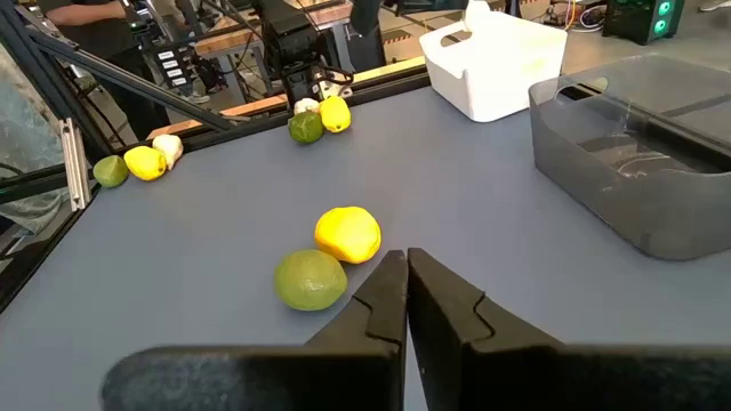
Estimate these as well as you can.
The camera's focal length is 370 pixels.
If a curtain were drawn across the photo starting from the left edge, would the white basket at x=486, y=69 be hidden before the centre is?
no

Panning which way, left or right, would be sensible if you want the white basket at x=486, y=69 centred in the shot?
right

